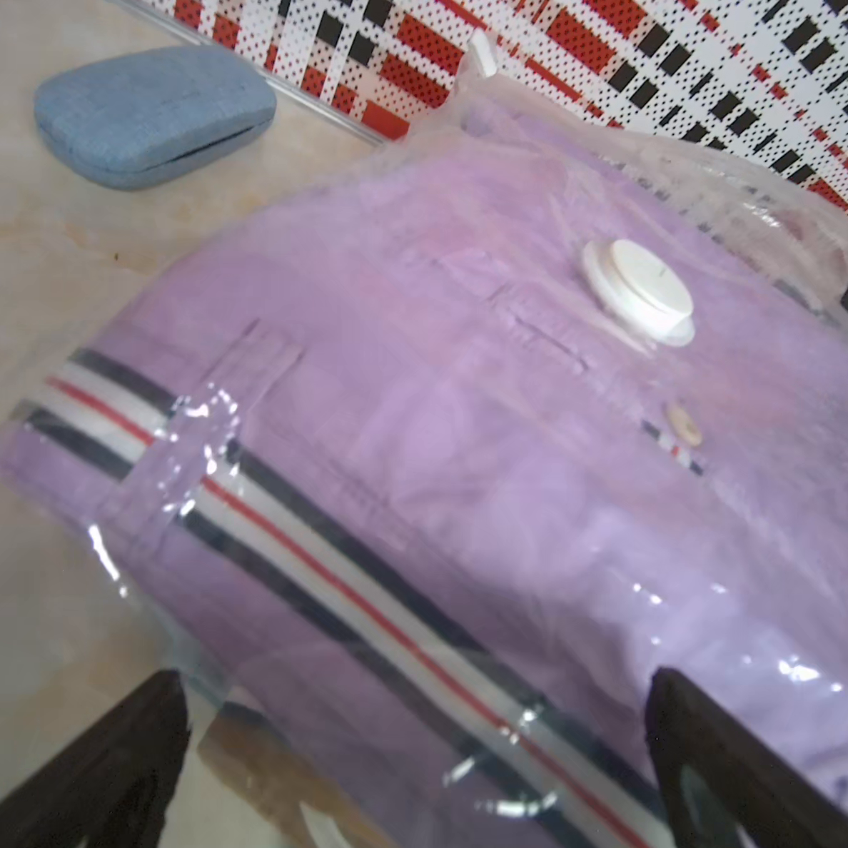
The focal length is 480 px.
Q1. Determine the lateral and vertical displacement of the end effector required to align it with the round white valve cap at (641, 290) in the gripper's frame. (in inches) No need to be exact. Use a full sentence.
A1. Getting the TCP in line with the round white valve cap at (641, 290) takes 3in right and 2in up.

Q2. how do i move the hand so it points straight at the grey-blue case at (136, 117), left/right and up/down
(in inches) No need to be exact. Use a full sentence.
A2. The sideways and vertical offset from the gripper's axis to the grey-blue case at (136, 117) is 6in left and 4in up.

Q3. remaining fingertip advance to the grey-blue case at (136, 117), in inches? No need to be exact. Use a full sentence.
A3. To be level with the grey-blue case at (136, 117), the gripper must still advance 10in.

Q4. Please tell me the depth of the round white valve cap at (641, 290) as seen from the camera. (in inches) No need to be exact. Use a full sentence.
A4. Measured from the camera, the round white valve cap at (641, 290) is 6in away.

